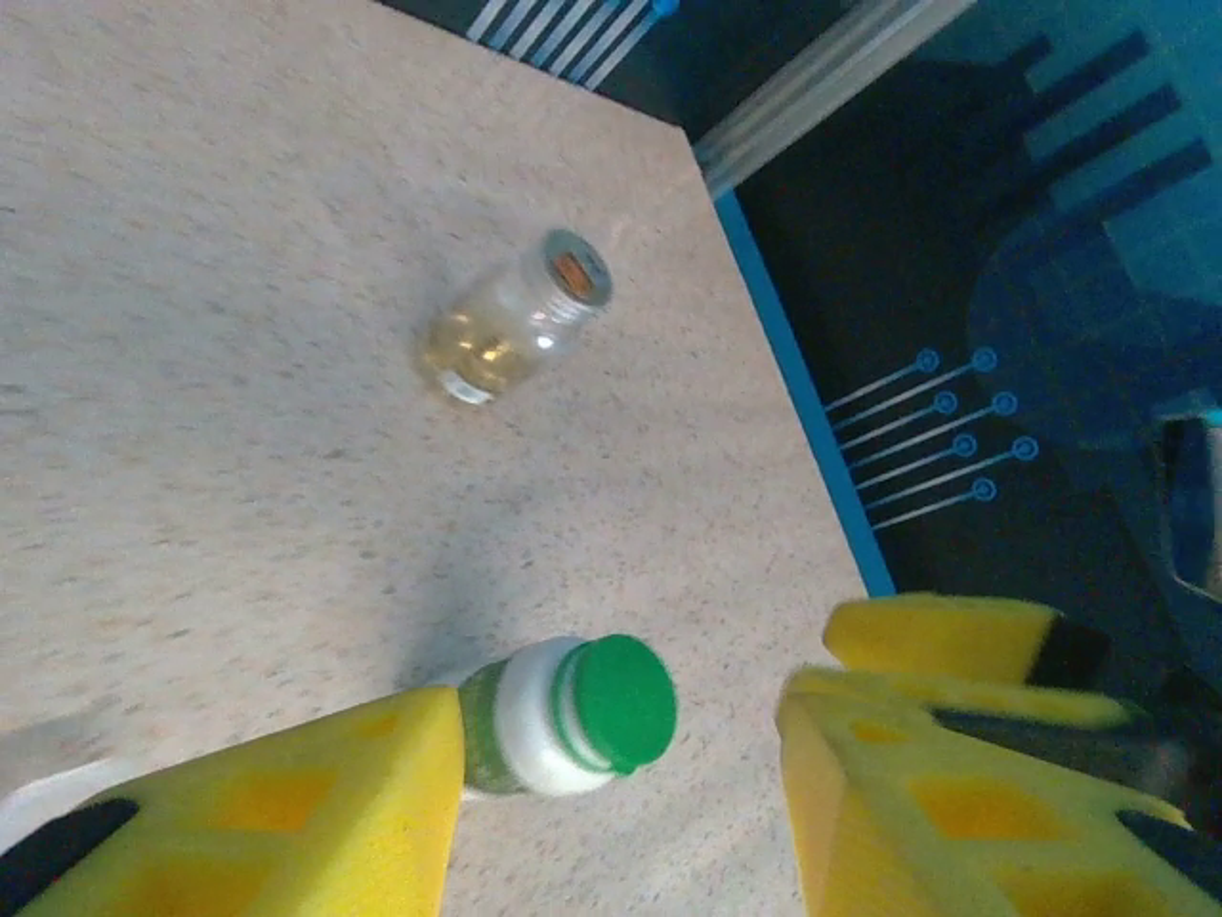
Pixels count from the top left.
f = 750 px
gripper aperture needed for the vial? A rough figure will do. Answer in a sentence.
The width of the vial is 4 cm.

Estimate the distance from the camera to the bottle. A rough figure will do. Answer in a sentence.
The range from the camera to the bottle is 22 cm.

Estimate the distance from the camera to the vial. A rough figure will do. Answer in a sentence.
Seen from the camera, the vial lies at a depth of 32 cm.

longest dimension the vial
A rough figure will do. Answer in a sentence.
Physically, the vial is about 10 cm in length.

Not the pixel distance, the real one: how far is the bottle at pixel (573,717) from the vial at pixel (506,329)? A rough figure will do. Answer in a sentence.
Measured in 3D, the distance from the bottle to the vial is 17 cm.

